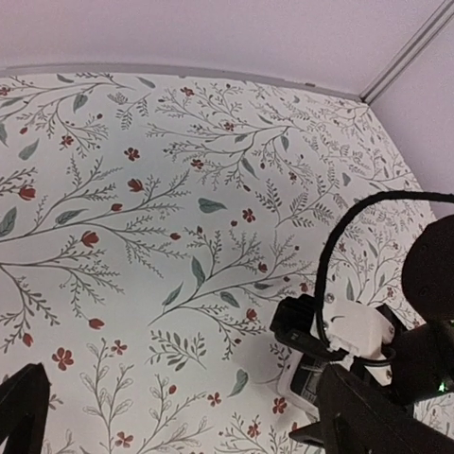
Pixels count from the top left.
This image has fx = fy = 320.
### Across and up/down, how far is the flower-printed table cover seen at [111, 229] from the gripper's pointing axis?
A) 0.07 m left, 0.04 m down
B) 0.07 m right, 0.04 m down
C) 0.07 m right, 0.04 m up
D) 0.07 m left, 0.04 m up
A) 0.07 m left, 0.04 m down

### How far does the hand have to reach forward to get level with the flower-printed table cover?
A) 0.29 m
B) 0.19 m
B) 0.19 m

